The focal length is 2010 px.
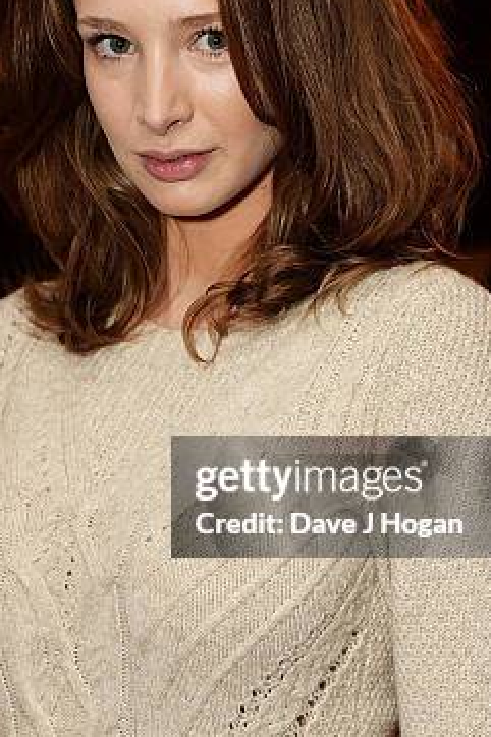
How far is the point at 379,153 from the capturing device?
107 centimetres

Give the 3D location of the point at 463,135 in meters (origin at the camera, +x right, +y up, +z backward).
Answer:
(0.12, 0.13, -1.11)

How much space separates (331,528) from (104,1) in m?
0.31

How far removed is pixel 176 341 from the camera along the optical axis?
116cm

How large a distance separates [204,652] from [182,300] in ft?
0.78

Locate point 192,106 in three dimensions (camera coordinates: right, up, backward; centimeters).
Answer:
(-3, 14, -106)

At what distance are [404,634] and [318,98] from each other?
28cm

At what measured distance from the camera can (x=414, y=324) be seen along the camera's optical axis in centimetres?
103

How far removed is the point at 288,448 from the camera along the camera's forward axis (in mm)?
1065

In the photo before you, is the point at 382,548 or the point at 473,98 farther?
the point at 473,98

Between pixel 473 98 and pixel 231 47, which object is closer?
pixel 231 47

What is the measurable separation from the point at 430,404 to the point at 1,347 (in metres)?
0.34

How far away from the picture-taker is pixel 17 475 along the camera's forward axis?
3.79 feet

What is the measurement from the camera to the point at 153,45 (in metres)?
1.05

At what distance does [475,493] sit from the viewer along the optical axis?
101cm

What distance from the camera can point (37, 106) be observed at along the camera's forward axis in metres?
1.22

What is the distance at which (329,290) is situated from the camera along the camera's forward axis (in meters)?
1.07

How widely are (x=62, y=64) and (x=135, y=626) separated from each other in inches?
13.4

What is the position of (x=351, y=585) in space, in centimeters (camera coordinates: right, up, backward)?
(5, -11, -103)

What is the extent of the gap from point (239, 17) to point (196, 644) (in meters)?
0.32

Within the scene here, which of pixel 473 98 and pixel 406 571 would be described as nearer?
pixel 406 571
